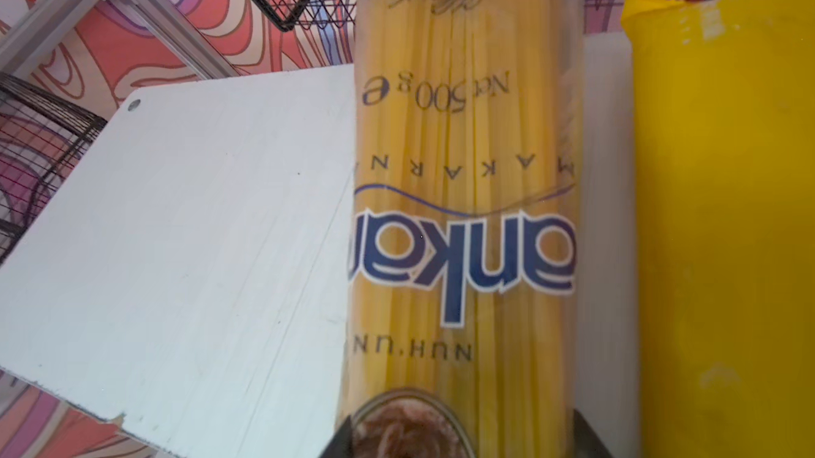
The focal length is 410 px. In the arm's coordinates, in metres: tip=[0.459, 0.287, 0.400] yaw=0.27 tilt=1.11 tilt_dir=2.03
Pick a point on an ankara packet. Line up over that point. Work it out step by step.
Ankara packet: at (464, 214)
Where the gripper would land: (450, 432)
Offset right in the image ~ 0.015 m
Offset up in the image ~ 0.033 m
Image right, in the arm's axes = (cos(yaw), sin(yaw)) = (cos(0.27), sin(0.27)) = (0.964, 0.267)
Image up, in the arm's axes = (-sin(yaw), cos(yaw)) = (-0.267, 0.964)
Move = offset right * image right + offset up * image up = 0.015 * (0.964, 0.267) + 0.033 * (-0.267, 0.964) = (0.006, 0.036) m
Target = tip + move = (0.459, 0.287) + (0.006, 0.036) = (0.465, 0.323) m
Distance to move = sqrt(0.006**2 + 0.036**2) = 0.036 m
Already lined up (within 0.02 m)? 0.036 >= 0.02, so no
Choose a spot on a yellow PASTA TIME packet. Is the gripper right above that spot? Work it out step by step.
Yellow PASTA TIME packet: at (813, 246)
Where the gripper would land: (450, 432)
Offset right in the image ~ 0.085 m
Offset up in the image ~ 0.030 m
Image right, in the arm's axes = (cos(yaw), sin(yaw)) = (cos(0.27), sin(0.27)) = (0.964, 0.267)
Image up, in the arm's axes = (-sin(yaw), cos(yaw)) = (-0.267, 0.964)
Move = offset right * image right + offset up * image up = 0.085 * (0.964, 0.267) + 0.030 * (-0.267, 0.964) = (0.074, 0.052) m
Target = tip + move = (0.459, 0.287) + (0.074, 0.052) = (0.533, 0.339) m
Distance to move = sqrt(0.074**2 + 0.052**2) = 0.090 m
Lined up (within 0.02 m)? 0.090 >= 0.02, so no
